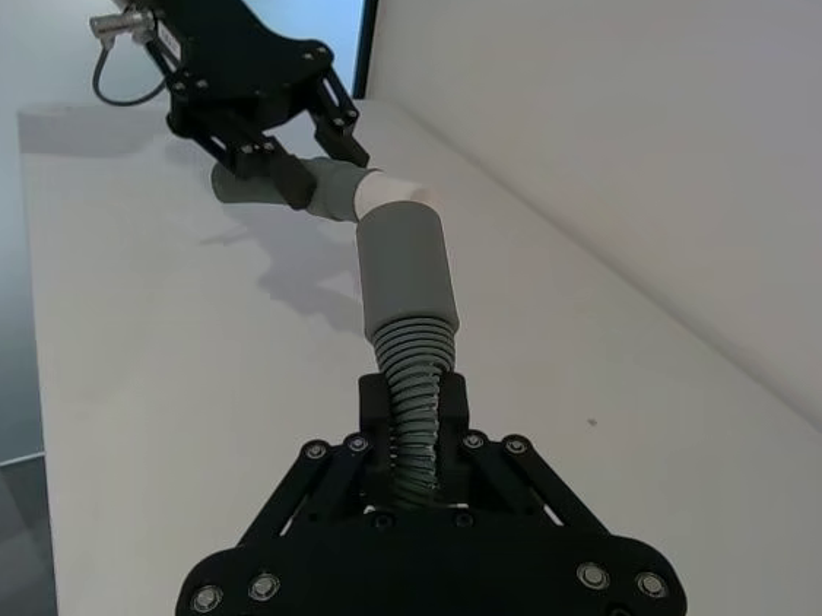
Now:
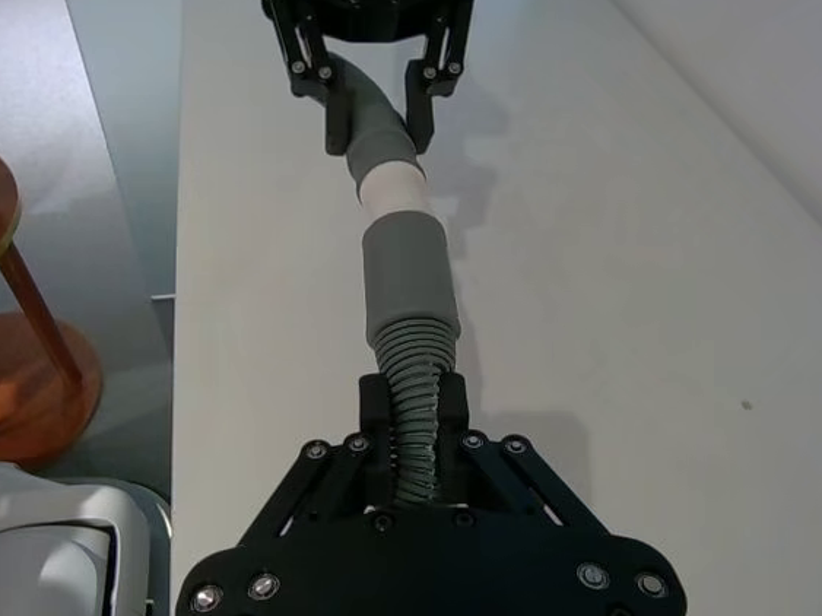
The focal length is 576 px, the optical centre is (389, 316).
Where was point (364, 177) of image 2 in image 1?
moved
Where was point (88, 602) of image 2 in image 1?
out of view
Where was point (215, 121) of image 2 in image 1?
[72, 250]
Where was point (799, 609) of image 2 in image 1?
hidden
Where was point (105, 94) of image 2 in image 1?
out of view
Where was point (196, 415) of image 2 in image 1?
[88, 521]
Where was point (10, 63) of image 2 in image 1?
out of view
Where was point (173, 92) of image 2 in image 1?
[12, 242]
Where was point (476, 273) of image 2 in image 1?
[345, 347]
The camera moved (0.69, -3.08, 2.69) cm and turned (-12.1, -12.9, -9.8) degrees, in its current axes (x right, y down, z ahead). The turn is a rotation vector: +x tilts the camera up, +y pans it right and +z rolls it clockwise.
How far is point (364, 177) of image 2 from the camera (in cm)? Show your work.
Match in image 1: it moved, so can't triangulate
Depth by eye ≈ 21.0 cm
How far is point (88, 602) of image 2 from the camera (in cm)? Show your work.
Match in image 1: out of view, so can't triangulate
Depth by eye ≈ 51.4 cm
